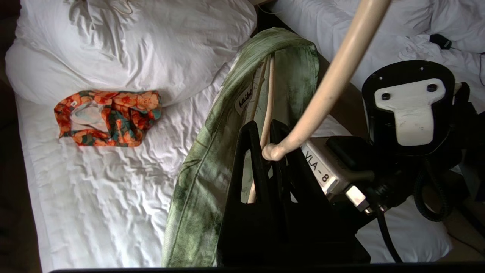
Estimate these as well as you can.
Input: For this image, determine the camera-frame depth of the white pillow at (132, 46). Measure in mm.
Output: 967 millimeters
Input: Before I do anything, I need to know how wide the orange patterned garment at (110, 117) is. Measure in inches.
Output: 9.0 inches
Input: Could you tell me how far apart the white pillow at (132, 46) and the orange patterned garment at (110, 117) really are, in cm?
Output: 29.7 centimeters
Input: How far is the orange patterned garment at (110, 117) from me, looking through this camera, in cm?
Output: 96.6 centimeters
